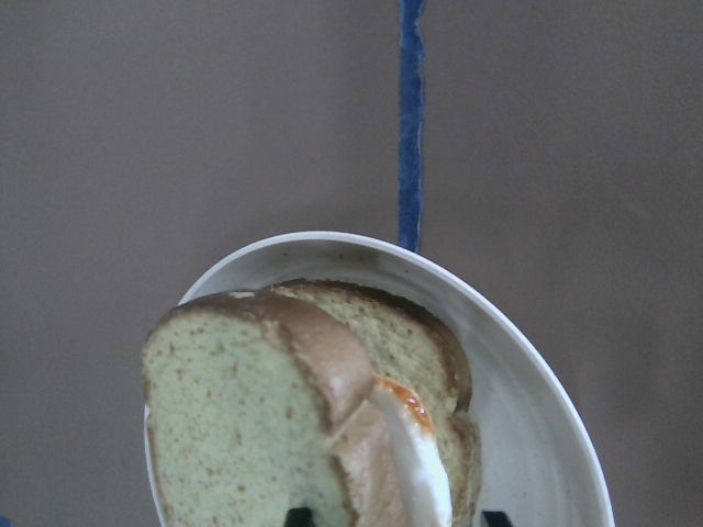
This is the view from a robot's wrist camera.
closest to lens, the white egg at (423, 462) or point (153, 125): white egg at (423, 462)
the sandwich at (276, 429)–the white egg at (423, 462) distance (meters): 0.046
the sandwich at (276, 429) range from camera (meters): 0.149
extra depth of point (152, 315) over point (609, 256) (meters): 0.107
